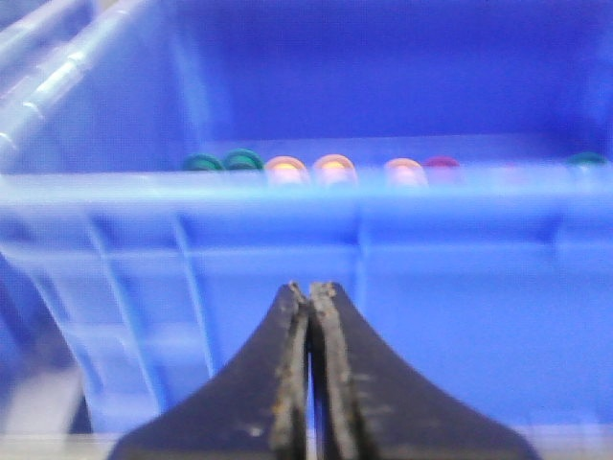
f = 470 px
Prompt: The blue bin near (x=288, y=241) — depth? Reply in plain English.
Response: Close to 6.5 inches.

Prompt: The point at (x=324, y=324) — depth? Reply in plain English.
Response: Close to 3.8 inches.

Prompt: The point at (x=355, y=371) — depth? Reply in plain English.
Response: Close to 3.0 inches.

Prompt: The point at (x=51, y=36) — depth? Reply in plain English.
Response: Close to 12.5 inches.

